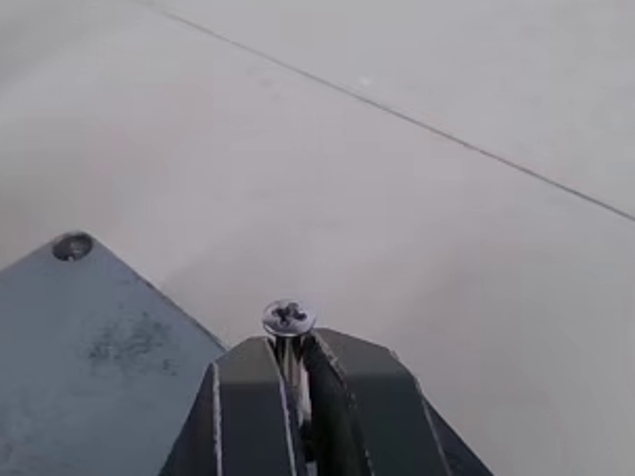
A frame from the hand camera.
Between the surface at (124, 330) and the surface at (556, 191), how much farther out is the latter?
12.9 centimetres.
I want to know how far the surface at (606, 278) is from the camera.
23.0 centimetres.
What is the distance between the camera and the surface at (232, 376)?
8.4 centimetres.
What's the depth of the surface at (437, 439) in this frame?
7.2 centimetres.
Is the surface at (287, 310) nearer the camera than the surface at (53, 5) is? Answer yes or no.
Yes.
